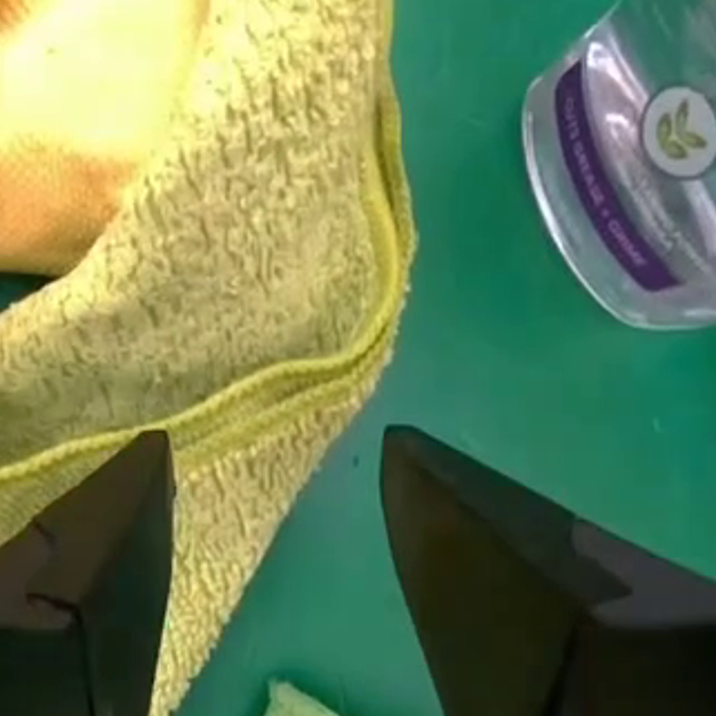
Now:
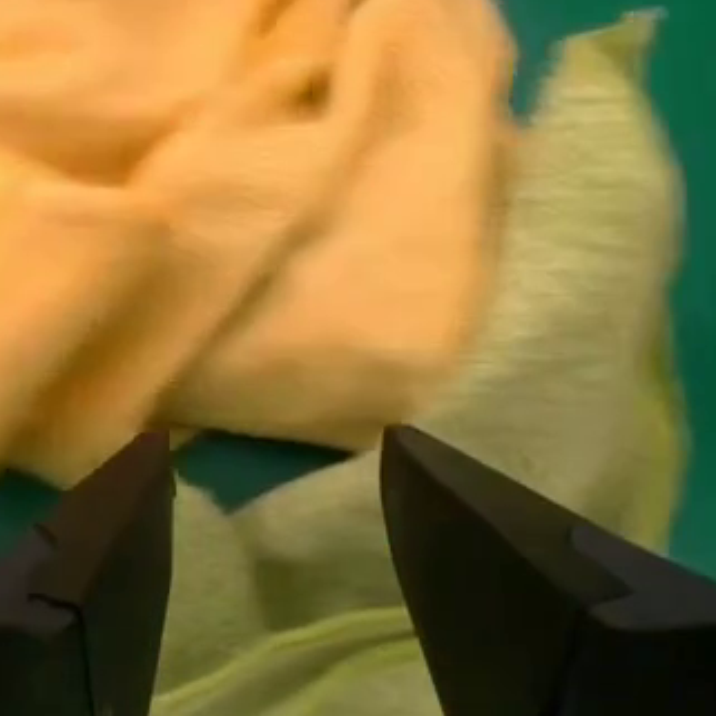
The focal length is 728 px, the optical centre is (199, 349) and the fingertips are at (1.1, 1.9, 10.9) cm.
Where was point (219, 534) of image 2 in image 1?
out of view
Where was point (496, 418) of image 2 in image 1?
[191, 204]
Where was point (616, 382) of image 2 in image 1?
[331, 166]
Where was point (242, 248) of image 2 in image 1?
out of view
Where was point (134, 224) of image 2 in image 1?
out of view
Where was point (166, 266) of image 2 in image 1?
out of view
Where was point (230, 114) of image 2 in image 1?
out of view
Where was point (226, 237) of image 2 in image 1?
out of view
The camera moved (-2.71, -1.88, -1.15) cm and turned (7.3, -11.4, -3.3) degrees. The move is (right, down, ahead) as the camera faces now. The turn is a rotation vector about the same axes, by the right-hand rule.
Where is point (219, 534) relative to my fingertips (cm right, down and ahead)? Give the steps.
Same point in image 1: out of view, so can't triangulate
Depth ~ 14.3 cm
Right of the camera = (x - centre x) * depth / focal length = (219 - 199) * 14.3 / 728 = 0.4 cm
Down from the camera = (y - centre y) * depth / focal length = (534 - 349) * 14.3 / 728 = 3.6 cm
From the fingertips = (right, down, depth) - fingertips = (0.4, 3.6, 14.3) - (1.1, 1.9, 10.9) = (-0.7, 1.7, 3.4) cm
If I closed now, would that point be between the fingertips? no
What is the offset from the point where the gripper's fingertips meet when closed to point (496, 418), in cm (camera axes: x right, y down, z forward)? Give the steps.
Same point in image 1: (191, 204)
Lens distortion: small
Corrected for the turn = (191, 204) rotated by (-7.3, 11.4, 3.3) degrees = (342, 301)
Disparity in x = 342 - 496 = -154 px
Pixels from centre = 342 - 199 = 143 px
Depth = (focal length * move right - pixels from centre * move ahead) / disparity = (728 * (-2.71) - 143 * (-1.15)) / (-154) = (-1972.88 - (-164.45)) / (-154) = -1808.43 / (-154) = 11.7 cm
Right of the camera = (x - centre x) * depth / focal length = (496 - 199) * 11.7 / 728 = 4.8 cm
Down from the camera = (y - centre y) * depth / focal length = (418 - 349) * 11.7 / 728 = 1.1 cm
From the fingertips = (right, down, depth) - fingertips = (4.8, 1.1, 11.7) - (1.1, 1.9, 10.9) = (3.7, -0.8, 0.8) cm
If I closed now, would that point be between the fingertips? maybe
